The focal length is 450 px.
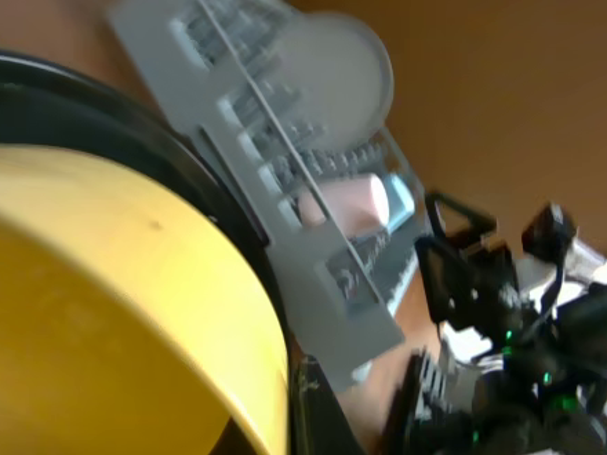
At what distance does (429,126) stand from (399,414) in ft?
1.888

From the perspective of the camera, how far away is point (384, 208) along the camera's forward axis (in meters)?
0.496

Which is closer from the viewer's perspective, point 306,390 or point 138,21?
point 306,390

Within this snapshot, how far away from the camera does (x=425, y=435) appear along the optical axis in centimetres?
50.8

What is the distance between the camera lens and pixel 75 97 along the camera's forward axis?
0.359m

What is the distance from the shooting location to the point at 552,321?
0.424 meters

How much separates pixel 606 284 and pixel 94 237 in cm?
47.5

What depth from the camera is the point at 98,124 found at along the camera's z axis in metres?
0.374

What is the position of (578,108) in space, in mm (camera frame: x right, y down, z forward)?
(497, -216, 813)

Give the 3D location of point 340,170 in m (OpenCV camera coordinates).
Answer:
(0.060, -0.095, 0.743)

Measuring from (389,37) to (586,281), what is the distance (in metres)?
0.668

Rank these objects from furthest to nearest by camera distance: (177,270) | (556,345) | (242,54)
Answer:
(242,54)
(556,345)
(177,270)

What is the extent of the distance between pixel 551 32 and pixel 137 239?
3.086 ft

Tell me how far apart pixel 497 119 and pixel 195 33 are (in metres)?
0.633

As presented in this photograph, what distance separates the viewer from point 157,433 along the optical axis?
123 mm

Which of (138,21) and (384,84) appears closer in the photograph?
(138,21)

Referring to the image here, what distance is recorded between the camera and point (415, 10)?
0.884 meters

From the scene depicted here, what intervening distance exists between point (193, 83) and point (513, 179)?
675 millimetres

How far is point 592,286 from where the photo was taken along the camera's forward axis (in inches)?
16.43

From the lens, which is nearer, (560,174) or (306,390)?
(306,390)

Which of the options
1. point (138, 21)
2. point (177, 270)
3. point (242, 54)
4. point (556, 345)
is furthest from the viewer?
point (242, 54)

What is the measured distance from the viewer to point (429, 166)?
0.932 m

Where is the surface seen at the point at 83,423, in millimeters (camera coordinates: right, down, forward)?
(-62, 55, 124)
